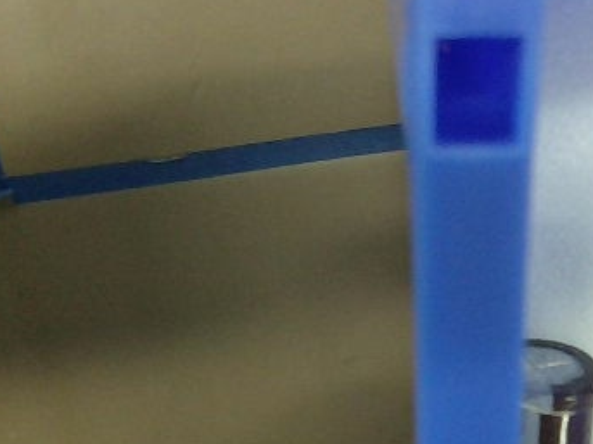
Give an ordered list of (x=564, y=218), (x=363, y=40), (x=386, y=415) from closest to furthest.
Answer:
(x=564, y=218) < (x=363, y=40) < (x=386, y=415)

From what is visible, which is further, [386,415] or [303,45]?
[386,415]

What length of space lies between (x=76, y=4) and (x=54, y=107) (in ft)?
0.119

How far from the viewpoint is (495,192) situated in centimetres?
7.1

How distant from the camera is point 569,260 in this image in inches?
7.67

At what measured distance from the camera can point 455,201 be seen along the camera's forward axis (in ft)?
0.237

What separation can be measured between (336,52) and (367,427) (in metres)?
0.149

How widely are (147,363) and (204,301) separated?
34 millimetres

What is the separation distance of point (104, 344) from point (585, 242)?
0.644 feet

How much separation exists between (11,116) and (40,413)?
11.5 cm

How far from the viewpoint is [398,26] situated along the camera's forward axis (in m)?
0.287

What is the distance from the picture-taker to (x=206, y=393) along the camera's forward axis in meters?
0.321

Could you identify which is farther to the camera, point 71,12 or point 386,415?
point 386,415

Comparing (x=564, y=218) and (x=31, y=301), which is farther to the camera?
(x=31, y=301)

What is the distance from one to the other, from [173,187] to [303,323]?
0.071 metres

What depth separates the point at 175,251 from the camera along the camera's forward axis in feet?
1.013

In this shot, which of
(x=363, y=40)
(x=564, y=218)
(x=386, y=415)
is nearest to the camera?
(x=564, y=218)

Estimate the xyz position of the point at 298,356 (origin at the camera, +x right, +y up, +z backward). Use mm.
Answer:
(1, -53, -317)

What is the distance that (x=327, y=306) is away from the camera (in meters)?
0.312

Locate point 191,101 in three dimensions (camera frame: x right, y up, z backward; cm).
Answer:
(-3.7, 4.3, -29.6)

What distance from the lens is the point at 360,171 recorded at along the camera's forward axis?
0.300 metres

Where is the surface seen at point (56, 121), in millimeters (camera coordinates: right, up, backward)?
(-84, 35, -300)

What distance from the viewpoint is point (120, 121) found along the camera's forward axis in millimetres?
299
